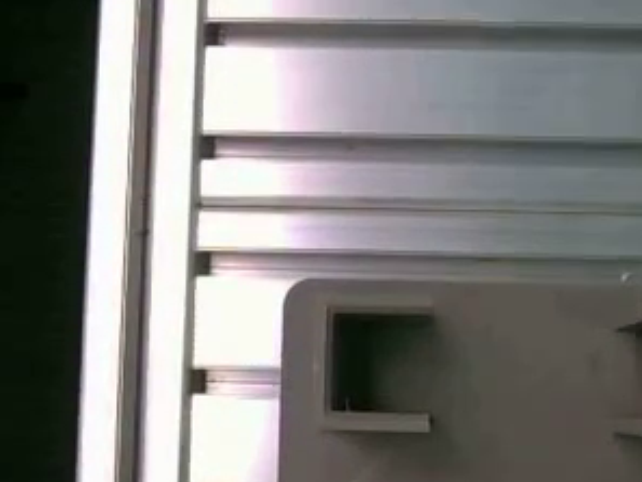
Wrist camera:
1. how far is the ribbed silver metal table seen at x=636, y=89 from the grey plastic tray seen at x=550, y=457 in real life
12.8 centimeters.
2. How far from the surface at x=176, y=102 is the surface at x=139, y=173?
2.8 centimeters.
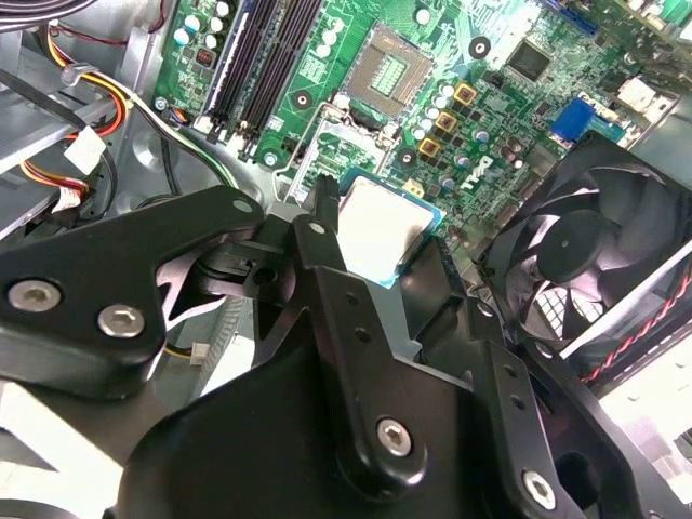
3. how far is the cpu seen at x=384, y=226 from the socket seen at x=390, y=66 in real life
13.7 centimeters.
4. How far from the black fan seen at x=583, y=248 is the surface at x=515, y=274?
4.9 centimeters.
